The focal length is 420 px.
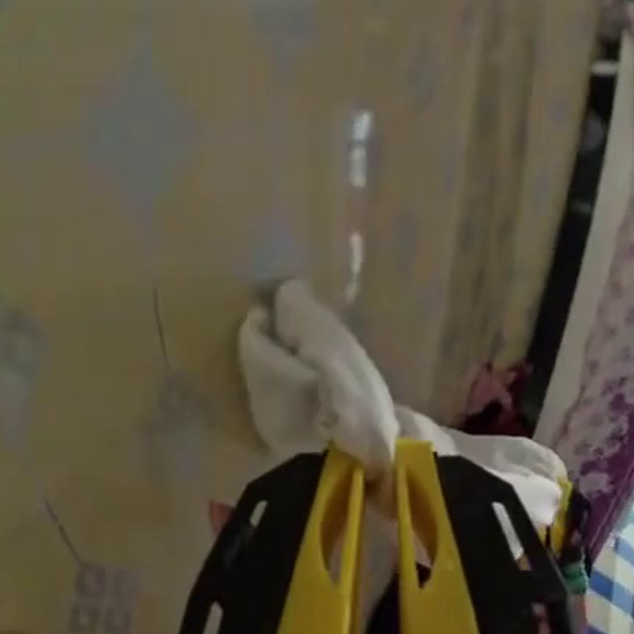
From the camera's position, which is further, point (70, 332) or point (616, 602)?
point (616, 602)

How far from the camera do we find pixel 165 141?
0.981 ft

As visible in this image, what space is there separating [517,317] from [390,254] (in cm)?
75.3

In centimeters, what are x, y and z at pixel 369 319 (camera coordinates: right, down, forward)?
(7.1, 0.2, 57.6)

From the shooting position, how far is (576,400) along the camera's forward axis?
1093 millimetres

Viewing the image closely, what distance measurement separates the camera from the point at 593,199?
99.8 cm

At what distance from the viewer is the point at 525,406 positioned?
1.244 metres

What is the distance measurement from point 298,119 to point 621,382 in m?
1.149

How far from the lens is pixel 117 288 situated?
0.295m

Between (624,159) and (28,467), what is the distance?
1313 millimetres

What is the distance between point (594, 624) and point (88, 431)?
2562mm

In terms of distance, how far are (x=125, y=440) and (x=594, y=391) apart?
4.063ft

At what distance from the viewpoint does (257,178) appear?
1.236 feet

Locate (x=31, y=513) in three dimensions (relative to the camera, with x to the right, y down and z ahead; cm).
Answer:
(-22.0, 12.5, 25.2)

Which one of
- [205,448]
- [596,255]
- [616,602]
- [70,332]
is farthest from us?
[616,602]

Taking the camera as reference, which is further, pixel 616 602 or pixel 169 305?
pixel 616 602

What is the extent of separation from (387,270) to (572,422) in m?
0.946

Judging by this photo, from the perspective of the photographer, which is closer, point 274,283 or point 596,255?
point 274,283

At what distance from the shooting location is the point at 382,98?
0.486 meters

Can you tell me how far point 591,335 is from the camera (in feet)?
3.410

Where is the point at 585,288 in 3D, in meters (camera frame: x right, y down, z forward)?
(0.740, -0.123, 1.031)

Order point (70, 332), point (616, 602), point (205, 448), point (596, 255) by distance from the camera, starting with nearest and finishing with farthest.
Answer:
1. point (70, 332)
2. point (205, 448)
3. point (596, 255)
4. point (616, 602)

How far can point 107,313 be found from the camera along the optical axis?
291 mm
